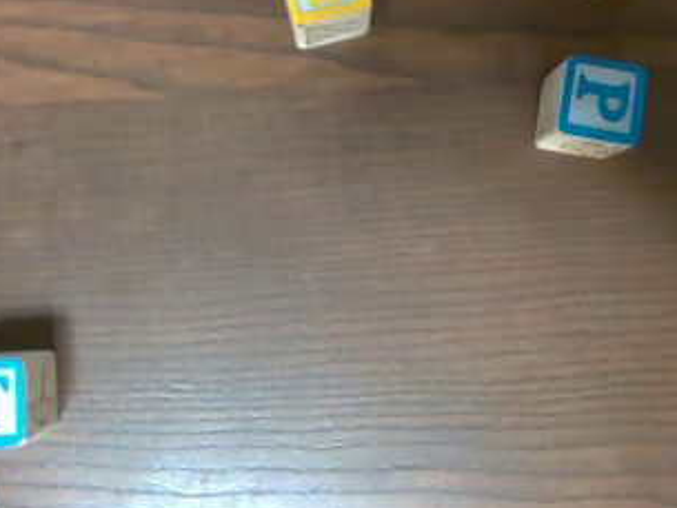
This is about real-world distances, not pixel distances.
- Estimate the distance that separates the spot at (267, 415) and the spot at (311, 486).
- roughly 1.3 inches
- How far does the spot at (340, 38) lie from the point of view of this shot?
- roughly 11.2 inches
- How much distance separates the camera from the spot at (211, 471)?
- roughly 11.1 inches
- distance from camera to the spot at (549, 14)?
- roughly 11.4 inches
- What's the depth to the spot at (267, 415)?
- roughly 11.1 inches
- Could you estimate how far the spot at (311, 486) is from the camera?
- roughly 11.1 inches
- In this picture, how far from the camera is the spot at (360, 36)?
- roughly 11.3 inches
